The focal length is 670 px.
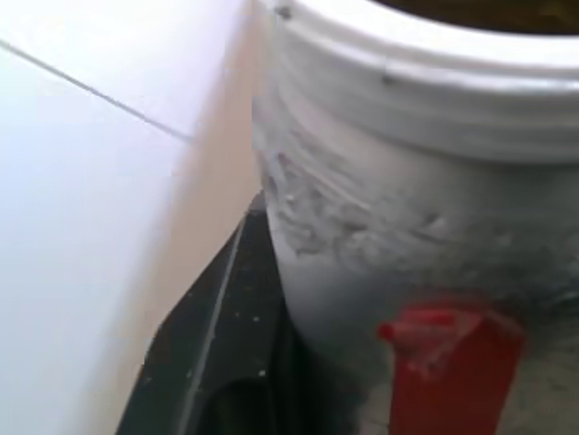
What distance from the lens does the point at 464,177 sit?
0.049 m

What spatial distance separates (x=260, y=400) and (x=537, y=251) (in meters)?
0.028

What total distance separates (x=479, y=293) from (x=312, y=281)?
0.049ft

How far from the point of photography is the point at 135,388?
64 mm

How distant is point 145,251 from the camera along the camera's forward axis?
620 millimetres

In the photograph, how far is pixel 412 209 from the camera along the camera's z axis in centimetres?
5.2

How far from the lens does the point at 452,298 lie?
0.054m

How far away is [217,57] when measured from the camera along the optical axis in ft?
2.343

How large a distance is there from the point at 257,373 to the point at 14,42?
60.4cm

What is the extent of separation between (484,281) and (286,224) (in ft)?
0.060

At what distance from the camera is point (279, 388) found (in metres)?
0.064

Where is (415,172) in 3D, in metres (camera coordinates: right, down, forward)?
(0.010, -0.003, 0.050)

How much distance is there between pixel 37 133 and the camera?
60.0cm

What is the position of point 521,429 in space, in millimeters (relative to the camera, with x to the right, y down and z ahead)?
(21, 19, 60)

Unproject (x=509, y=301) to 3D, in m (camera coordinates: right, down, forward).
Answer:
(0.018, 0.007, 0.053)

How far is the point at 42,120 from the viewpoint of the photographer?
1.981 ft
